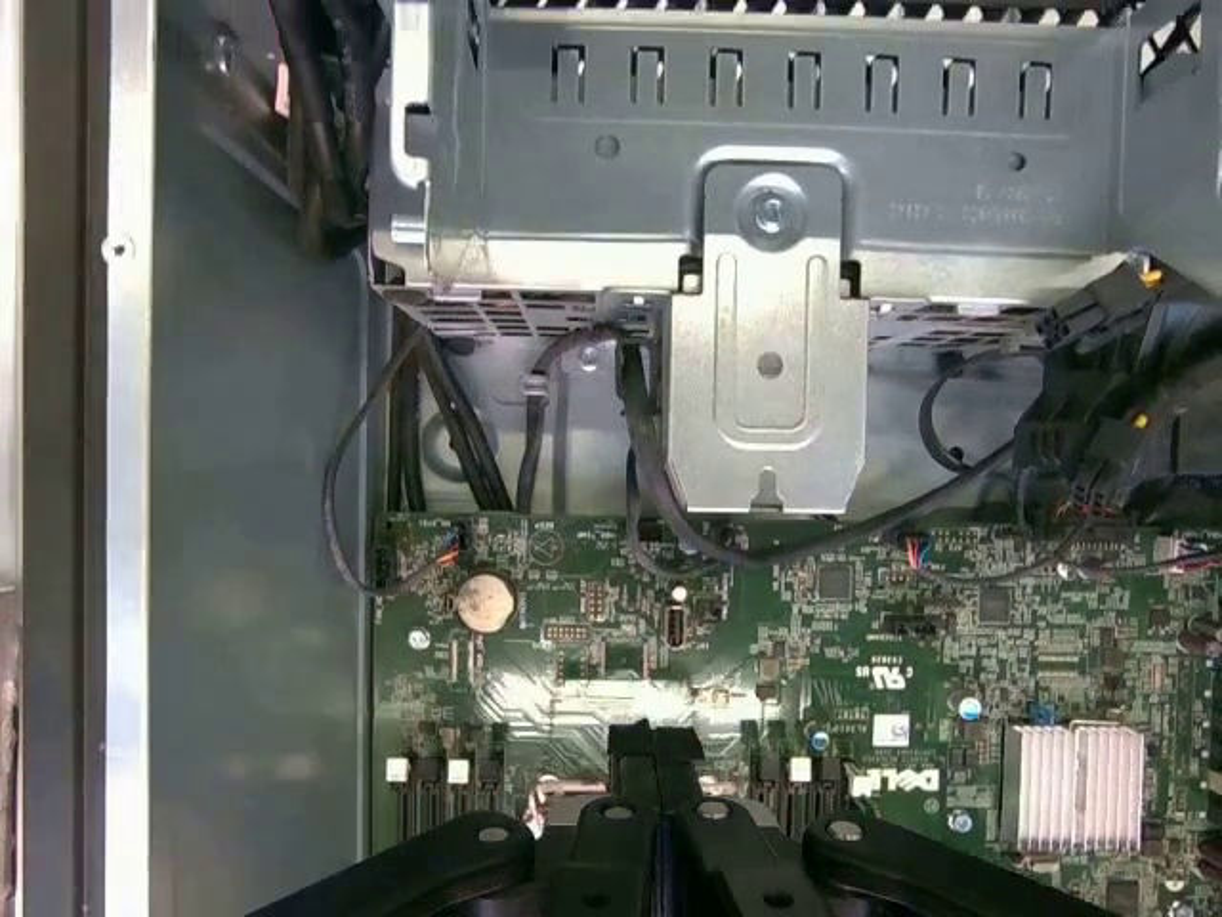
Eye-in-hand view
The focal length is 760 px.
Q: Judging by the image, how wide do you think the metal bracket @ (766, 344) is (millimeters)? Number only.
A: 49
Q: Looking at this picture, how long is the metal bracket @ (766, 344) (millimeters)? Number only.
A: 84
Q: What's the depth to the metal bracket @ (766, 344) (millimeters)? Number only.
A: 185
